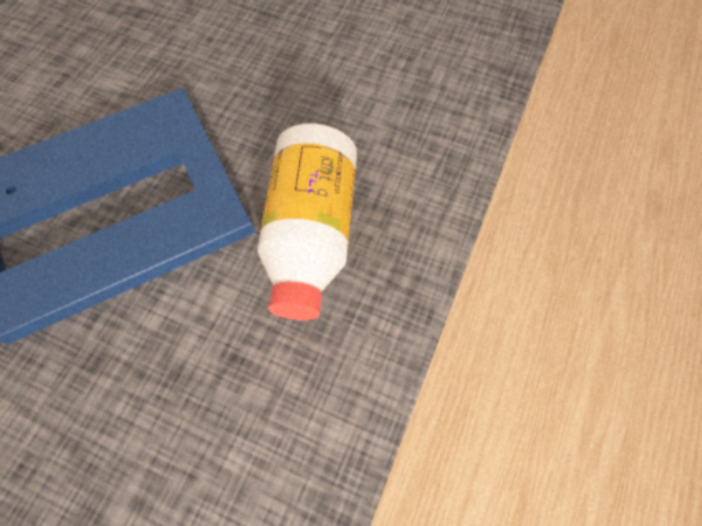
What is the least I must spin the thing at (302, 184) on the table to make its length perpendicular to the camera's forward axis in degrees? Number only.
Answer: 85
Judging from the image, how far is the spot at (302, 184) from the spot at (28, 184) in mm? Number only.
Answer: 203
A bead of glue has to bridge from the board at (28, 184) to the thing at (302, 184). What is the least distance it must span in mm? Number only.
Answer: 14
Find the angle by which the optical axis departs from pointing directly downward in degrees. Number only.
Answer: 24
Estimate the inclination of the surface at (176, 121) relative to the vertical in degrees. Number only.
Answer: 90
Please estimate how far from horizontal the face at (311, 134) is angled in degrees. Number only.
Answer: 1
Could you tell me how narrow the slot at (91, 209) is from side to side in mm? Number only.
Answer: 37
